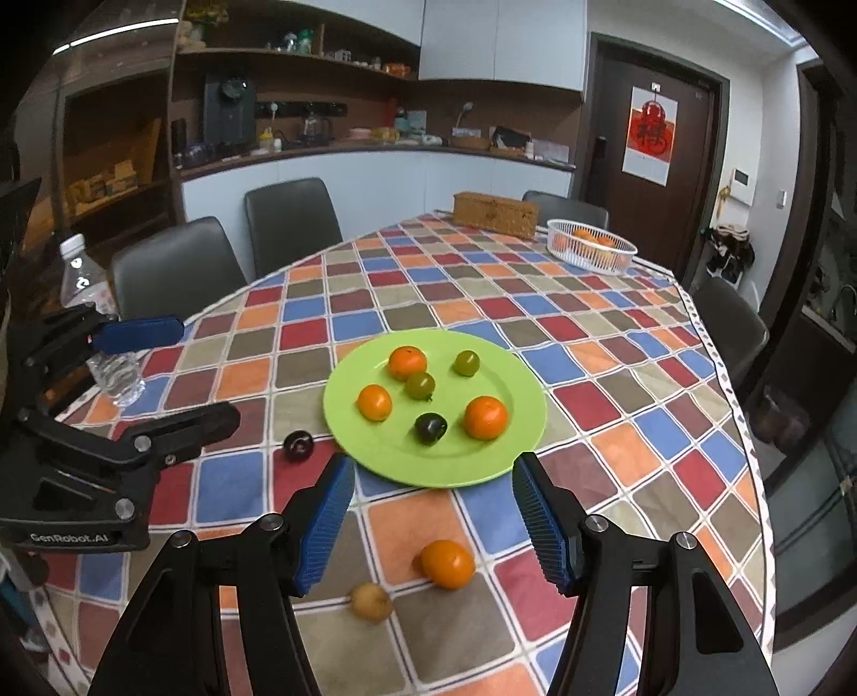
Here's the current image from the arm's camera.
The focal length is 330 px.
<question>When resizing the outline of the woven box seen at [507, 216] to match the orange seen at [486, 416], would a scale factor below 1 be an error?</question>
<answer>No</answer>
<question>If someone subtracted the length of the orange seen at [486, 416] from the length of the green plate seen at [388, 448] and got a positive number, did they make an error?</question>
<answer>No</answer>
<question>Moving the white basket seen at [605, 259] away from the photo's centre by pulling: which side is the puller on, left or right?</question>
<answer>Right</answer>
